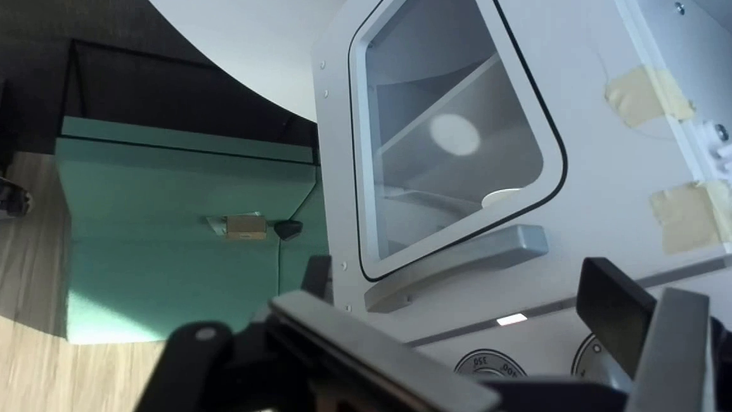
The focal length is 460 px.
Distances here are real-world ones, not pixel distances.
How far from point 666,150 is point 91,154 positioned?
1.466 metres

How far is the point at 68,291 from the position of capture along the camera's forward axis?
1.642 metres

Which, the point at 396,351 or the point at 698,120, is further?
the point at 698,120

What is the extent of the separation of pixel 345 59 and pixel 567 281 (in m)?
0.272

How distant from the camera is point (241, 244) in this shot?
192.6 cm

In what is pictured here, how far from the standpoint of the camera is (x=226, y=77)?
5.523 feet

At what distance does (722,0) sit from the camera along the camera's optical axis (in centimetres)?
28.6

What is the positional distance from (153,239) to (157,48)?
71.3 cm

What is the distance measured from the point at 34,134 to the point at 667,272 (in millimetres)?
2249

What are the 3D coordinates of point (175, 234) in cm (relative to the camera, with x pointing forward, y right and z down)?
(184.0, -75.2, 11.4)

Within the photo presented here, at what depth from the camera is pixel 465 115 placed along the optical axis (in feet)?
1.029

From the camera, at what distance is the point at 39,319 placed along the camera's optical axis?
176.9cm

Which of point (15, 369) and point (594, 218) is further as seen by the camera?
point (15, 369)

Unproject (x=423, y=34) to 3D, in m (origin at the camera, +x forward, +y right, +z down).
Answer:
(0.366, 0.045, -0.135)

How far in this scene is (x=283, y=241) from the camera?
1.931m

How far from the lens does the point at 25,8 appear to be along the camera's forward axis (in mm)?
1321

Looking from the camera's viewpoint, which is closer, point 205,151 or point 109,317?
point 205,151

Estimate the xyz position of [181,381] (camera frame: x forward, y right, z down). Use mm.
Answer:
(88, -35, 33)

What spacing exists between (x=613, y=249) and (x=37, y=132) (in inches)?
87.12

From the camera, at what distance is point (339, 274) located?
355 mm

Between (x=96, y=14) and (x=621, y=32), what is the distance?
5.073 ft

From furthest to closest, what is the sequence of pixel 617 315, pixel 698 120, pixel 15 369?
pixel 15 369 → pixel 698 120 → pixel 617 315

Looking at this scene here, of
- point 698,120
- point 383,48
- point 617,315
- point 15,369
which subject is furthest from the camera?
point 15,369
